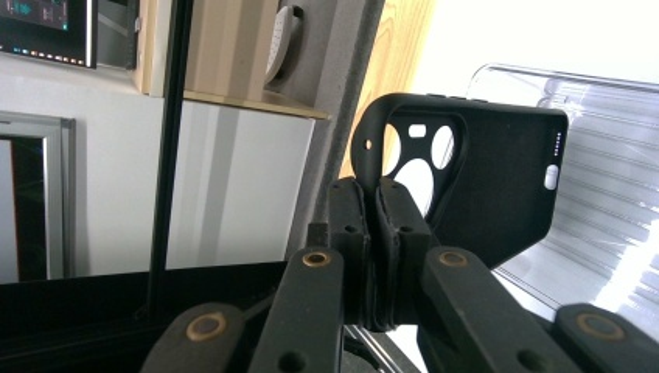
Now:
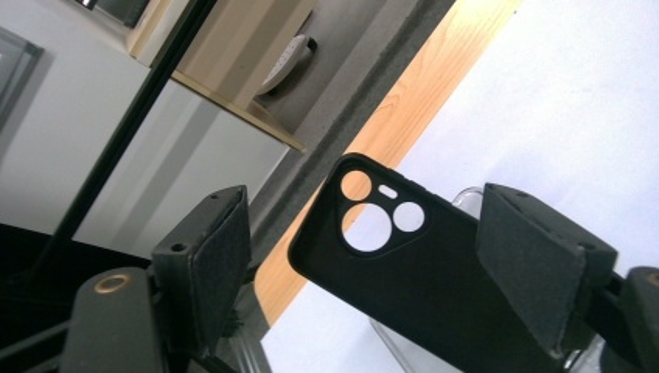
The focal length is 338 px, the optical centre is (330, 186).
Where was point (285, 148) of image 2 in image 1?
[311, 122]
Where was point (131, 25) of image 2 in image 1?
[132, 67]
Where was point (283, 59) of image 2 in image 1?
[276, 38]
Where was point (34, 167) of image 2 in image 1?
[111, 221]
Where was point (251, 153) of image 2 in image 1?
[281, 139]
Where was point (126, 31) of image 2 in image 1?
[131, 74]
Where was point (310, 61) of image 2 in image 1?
[302, 29]
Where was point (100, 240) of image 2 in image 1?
[187, 262]
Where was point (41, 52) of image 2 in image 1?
[73, 122]
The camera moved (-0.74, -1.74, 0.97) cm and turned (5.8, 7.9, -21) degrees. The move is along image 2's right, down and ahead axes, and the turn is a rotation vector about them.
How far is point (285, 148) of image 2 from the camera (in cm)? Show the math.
Match in image 1: (311, 122)
Lens distortion: small
With the camera's turn undone = (311, 122) rotated by (-5.8, -7.9, 21) degrees = (283, 145)
Disparity in y = 145 − 148 = -3 px, too small to triangulate
Depth by eye ≈ 144.6 cm
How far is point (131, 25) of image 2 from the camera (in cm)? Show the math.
Match in image 1: (132, 67)
Lens distortion: small
With the camera's turn undone = (132, 67) rotated by (-5.8, -7.9, 21) degrees = (129, 22)
Disparity in y = 22 − 25 = -3 px, too small to triangulate
Depth by eye ≈ 116.3 cm
